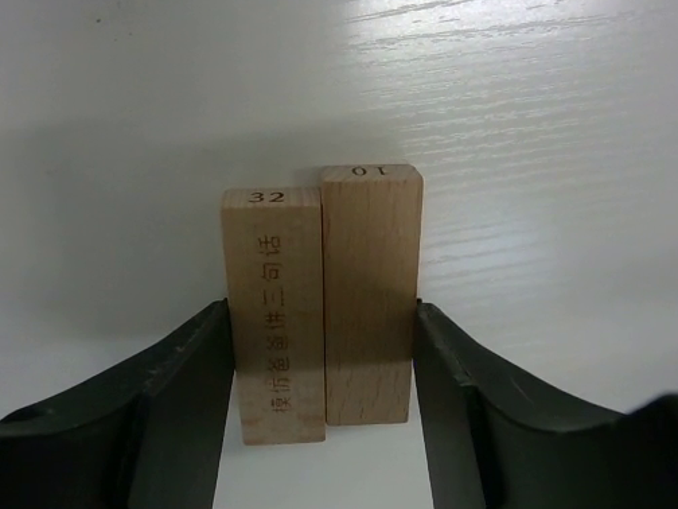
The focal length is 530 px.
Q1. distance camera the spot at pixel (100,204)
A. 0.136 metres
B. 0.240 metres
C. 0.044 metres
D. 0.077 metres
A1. A. 0.136 metres

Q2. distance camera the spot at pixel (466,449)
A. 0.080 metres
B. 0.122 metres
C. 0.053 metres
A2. A. 0.080 metres

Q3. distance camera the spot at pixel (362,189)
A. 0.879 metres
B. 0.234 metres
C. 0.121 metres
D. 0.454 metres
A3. C. 0.121 metres

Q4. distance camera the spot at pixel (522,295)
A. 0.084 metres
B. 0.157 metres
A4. B. 0.157 metres

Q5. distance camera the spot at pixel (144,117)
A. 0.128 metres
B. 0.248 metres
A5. A. 0.128 metres

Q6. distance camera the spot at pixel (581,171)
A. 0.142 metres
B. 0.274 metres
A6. A. 0.142 metres

